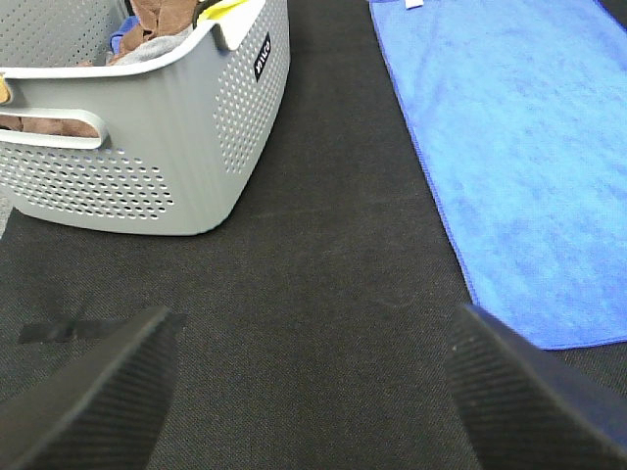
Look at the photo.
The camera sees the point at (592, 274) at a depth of 41.6 cm.
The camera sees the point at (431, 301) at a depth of 40.6 cm.
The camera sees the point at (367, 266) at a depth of 43.1 cm.
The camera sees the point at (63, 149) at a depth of 38.7 cm.
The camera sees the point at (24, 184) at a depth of 43.8 cm.
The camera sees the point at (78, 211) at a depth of 45.3 cm.
